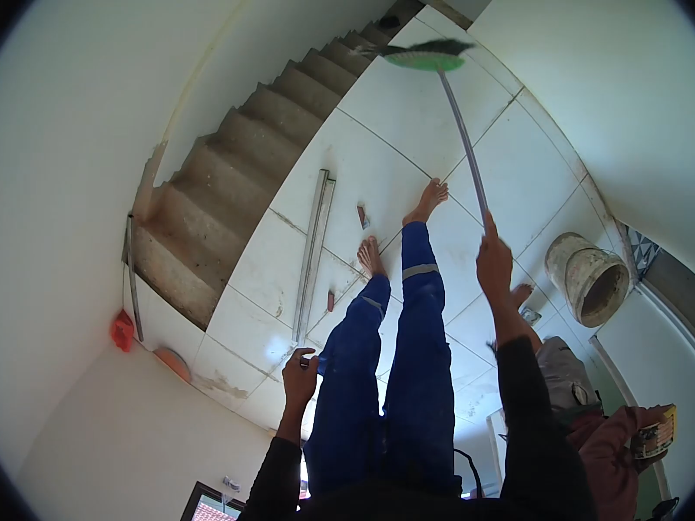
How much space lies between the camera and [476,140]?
0.865m

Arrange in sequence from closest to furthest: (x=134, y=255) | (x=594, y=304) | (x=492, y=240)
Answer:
(x=492, y=240) < (x=594, y=304) < (x=134, y=255)

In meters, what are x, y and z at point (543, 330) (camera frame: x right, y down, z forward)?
(1.096, 0.395, 1.167)

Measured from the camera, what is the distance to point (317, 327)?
1373mm

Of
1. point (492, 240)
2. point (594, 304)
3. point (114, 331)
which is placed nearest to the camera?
point (492, 240)

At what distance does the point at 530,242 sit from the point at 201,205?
189.9 cm

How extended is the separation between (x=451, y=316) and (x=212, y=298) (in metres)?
1.374

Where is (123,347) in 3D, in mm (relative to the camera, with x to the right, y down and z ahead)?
(-2021, 784, 1672)

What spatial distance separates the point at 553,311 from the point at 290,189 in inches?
59.04

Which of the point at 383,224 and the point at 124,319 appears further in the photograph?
the point at 124,319

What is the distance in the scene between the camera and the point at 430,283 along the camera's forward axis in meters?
0.724

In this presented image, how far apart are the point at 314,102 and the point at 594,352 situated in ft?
9.570

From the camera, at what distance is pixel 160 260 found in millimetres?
1438

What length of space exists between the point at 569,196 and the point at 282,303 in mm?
1518

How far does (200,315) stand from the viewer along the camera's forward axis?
61.89 inches

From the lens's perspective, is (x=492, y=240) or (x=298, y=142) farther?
(x=298, y=142)

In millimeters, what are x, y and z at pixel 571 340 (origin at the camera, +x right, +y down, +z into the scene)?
(1457, 532, 1231)

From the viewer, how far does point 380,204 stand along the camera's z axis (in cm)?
103.9

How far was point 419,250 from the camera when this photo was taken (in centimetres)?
87.3

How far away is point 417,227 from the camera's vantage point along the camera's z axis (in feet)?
3.100

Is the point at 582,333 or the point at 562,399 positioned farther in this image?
the point at 582,333

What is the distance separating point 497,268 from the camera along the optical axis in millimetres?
467

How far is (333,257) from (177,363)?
1.839 m
